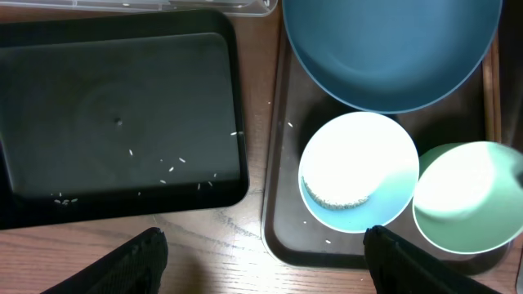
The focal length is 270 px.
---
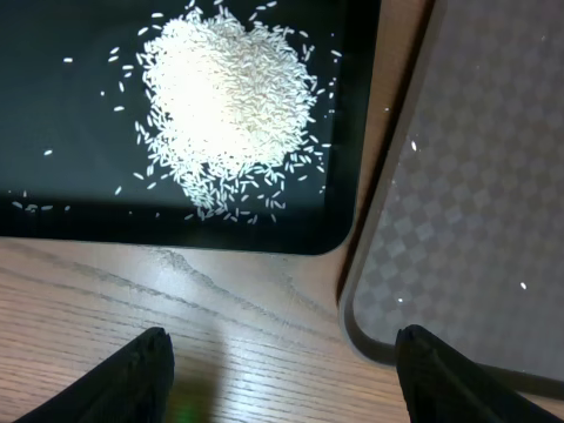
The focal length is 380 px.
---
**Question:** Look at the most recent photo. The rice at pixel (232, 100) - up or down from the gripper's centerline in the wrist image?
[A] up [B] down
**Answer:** [A] up

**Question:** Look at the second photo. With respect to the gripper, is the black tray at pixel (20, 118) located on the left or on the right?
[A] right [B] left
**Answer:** [B] left

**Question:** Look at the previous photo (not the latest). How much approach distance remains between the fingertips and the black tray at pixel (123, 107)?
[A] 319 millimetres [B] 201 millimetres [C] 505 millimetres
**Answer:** [B] 201 millimetres

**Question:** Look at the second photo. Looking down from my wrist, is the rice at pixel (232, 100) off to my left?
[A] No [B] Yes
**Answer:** [B] Yes

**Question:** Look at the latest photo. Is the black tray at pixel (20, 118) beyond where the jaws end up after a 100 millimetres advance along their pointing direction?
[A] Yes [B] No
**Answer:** [A] Yes

